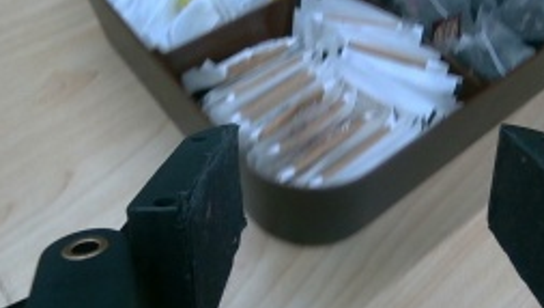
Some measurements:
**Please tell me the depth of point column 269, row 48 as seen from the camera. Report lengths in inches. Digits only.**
10.1

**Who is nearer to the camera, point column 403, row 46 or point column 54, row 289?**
point column 54, row 289

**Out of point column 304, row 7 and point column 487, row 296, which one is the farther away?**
point column 304, row 7

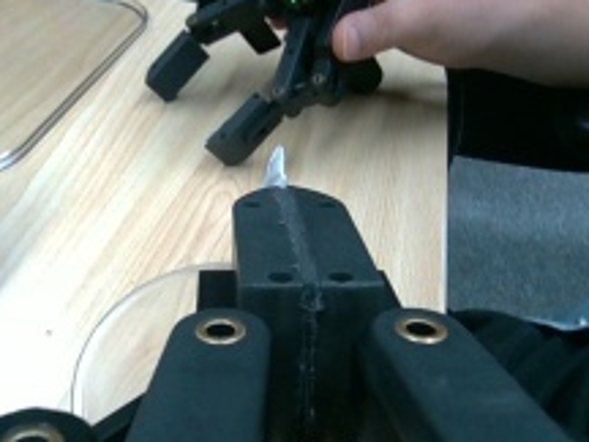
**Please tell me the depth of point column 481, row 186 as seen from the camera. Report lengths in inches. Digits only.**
56.4

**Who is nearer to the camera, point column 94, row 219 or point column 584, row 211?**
point column 94, row 219

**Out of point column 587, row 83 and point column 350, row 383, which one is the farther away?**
point column 587, row 83

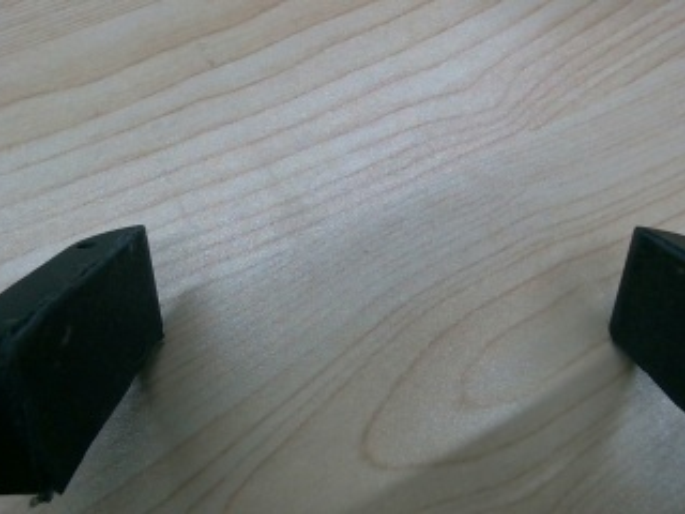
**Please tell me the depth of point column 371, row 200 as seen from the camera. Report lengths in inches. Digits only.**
4.2

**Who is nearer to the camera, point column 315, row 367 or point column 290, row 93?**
point column 315, row 367

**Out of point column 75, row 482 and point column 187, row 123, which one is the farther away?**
point column 187, row 123

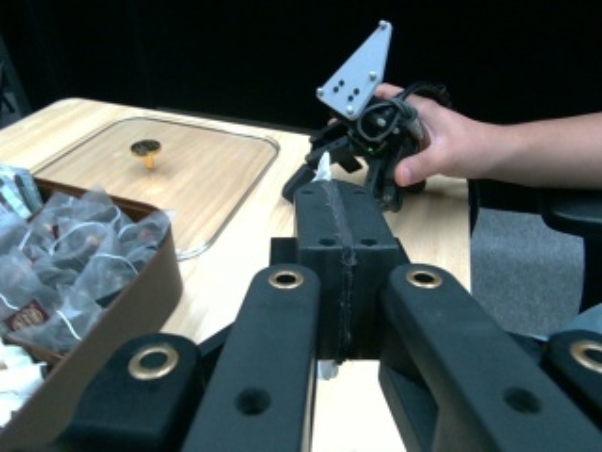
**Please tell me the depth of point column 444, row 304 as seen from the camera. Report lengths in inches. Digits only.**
2.8

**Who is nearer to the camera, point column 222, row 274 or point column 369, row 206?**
point column 369, row 206

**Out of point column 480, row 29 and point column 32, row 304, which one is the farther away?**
point column 480, row 29

